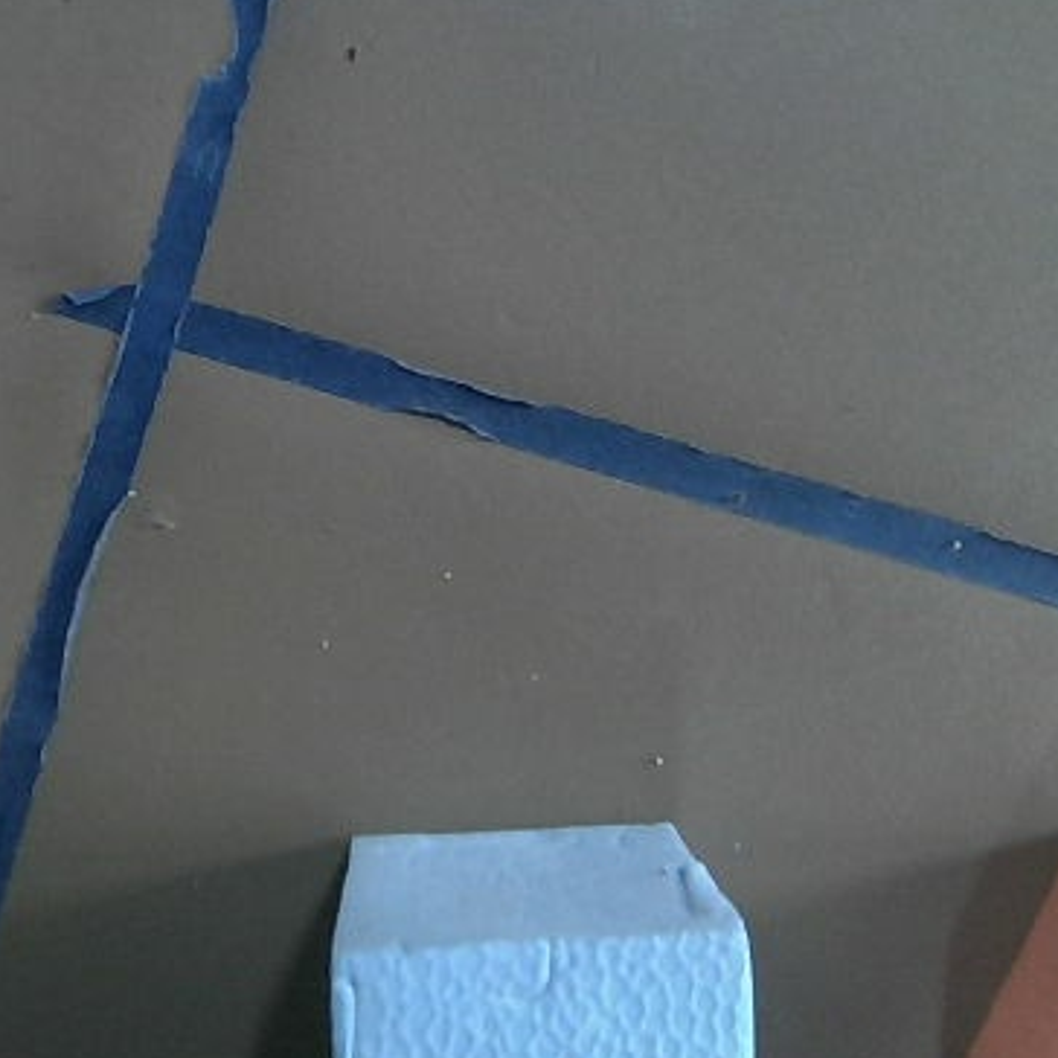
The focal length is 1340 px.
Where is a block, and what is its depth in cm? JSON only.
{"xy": [539, 986], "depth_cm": 18.9}
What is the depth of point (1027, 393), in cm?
24.9
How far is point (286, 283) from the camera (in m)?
0.250
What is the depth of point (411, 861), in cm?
23.5
